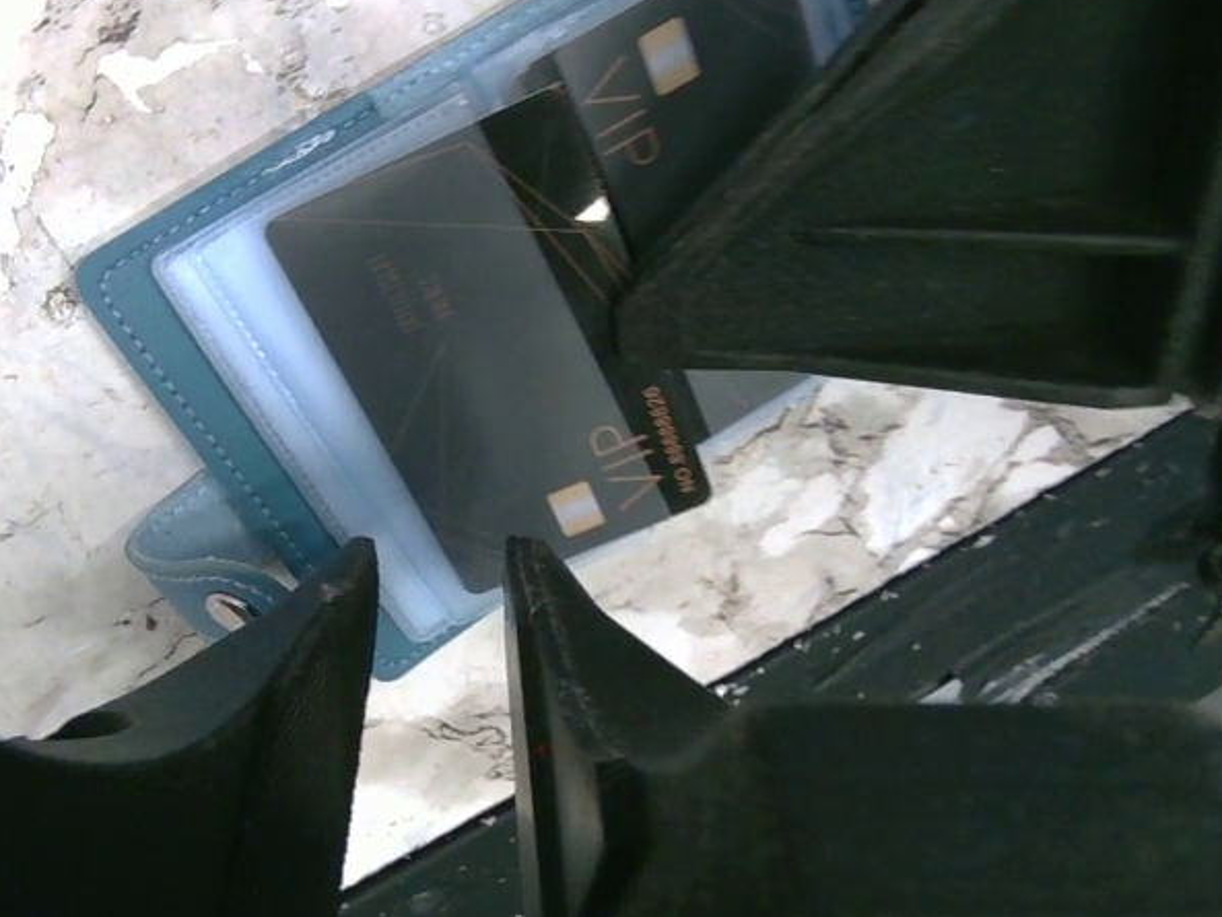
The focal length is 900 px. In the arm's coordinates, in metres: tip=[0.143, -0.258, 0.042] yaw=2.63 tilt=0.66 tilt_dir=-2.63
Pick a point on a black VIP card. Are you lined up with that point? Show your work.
Black VIP card: pixel (454, 262)
Going straight down, the gripper lands at: (399, 506)
Error right in the picture: about 0.010 m
Error up in the picture: about 0.046 m
Picture right, in the arm's axes = (cos(yaw), sin(yaw)) = (cos(2.63), sin(2.63)) = (-0.872, 0.490)
Picture up, in the arm's axes = (-sin(yaw), cos(yaw)) = (-0.490, -0.872)
Move = error right * picture right + error up * picture up = 0.010 * (-0.872, 0.490) + 0.046 * (-0.490, -0.872) = (-0.031, -0.035) m
Goal = tip + move = (0.143, -0.258) + (-0.031, -0.035) = (0.112, -0.293) m
Length of the move = sqrt((-0.031)^2 + (-0.035)^2) = 0.047 m
Lined up (within 0.02 m)? 0.047 >= 0.02, so no
